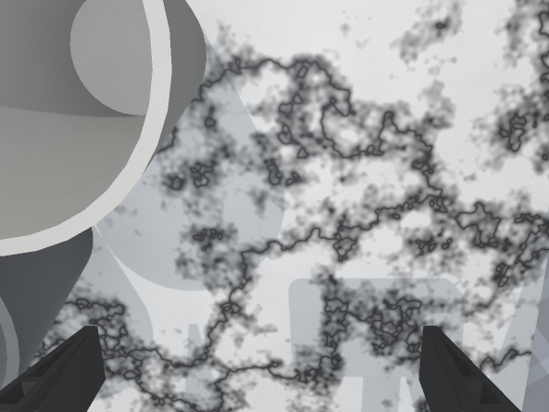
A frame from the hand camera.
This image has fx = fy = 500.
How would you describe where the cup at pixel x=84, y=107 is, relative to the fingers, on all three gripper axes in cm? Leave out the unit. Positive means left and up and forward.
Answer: 6.0, 5.5, 5.6
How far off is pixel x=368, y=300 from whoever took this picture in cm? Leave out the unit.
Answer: 20.3
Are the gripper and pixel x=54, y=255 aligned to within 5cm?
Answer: no
